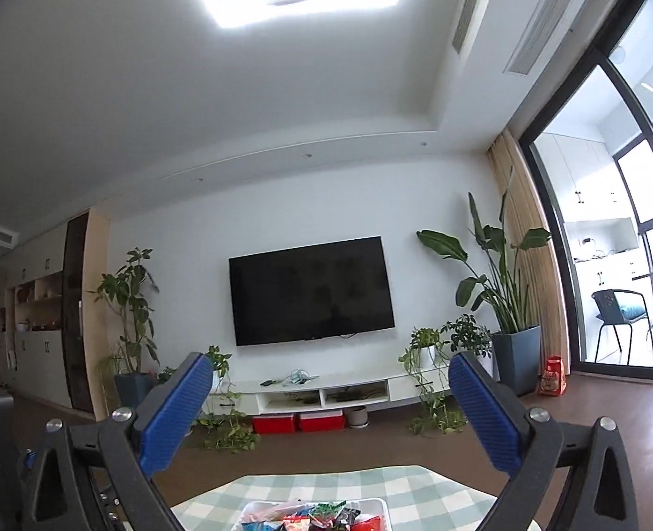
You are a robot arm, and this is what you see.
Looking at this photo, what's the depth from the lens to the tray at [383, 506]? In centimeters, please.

37.9 centimeters

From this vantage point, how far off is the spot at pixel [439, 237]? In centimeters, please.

229.3 centimeters

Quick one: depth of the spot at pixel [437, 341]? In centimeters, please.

199.8 centimeters

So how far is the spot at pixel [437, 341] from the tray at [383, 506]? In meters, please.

1.785 meters

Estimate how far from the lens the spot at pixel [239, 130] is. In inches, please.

92.0 inches

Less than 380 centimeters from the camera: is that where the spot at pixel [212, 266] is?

yes

